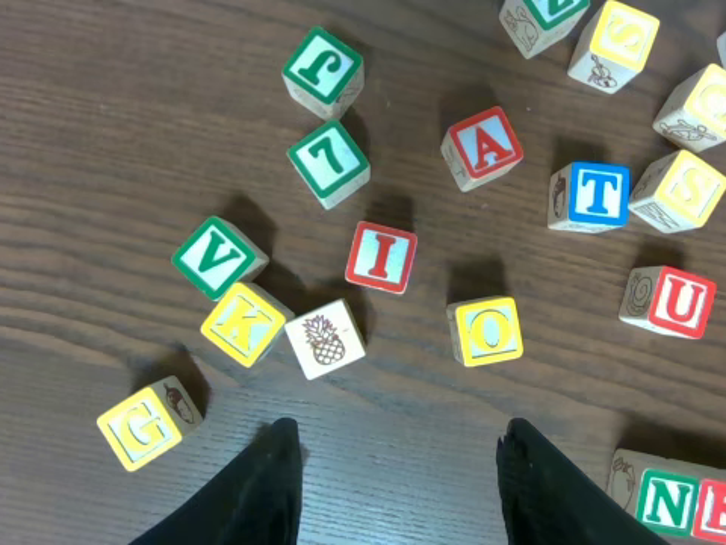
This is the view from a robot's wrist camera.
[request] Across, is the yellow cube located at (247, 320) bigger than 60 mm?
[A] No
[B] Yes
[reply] A
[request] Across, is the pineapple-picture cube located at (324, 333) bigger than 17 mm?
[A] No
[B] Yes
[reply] B
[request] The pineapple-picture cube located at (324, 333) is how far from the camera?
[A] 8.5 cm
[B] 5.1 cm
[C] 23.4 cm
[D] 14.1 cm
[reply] C
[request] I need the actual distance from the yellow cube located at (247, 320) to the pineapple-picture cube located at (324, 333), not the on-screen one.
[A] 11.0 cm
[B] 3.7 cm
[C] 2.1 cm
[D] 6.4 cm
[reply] B
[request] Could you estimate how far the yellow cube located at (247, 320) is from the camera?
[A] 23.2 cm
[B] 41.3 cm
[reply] A
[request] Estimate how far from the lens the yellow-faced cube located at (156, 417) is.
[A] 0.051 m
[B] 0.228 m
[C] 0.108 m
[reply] B
